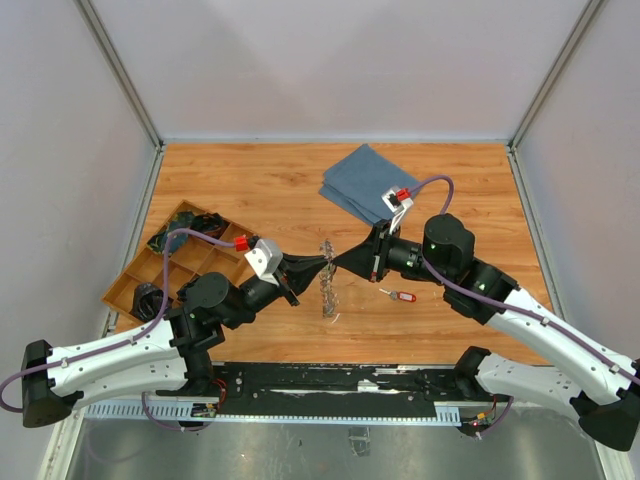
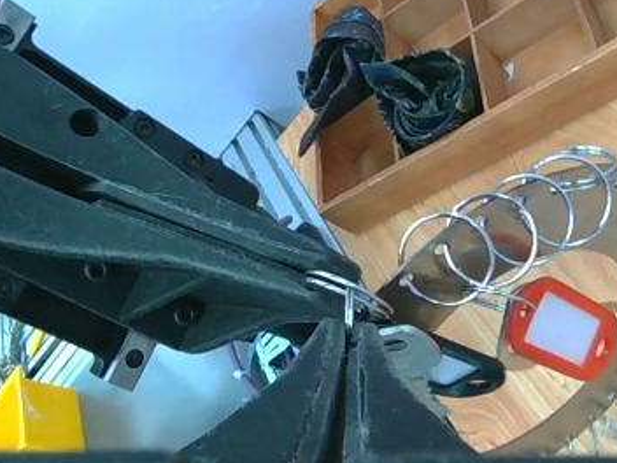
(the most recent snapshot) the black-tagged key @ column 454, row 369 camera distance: 16.8 centimetres
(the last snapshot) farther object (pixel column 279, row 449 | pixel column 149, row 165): pixel column 149, row 165
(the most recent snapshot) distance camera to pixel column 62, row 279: 19.7 centimetres
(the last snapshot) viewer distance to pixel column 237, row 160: 81.8 centimetres
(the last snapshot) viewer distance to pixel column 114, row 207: 17.4 centimetres
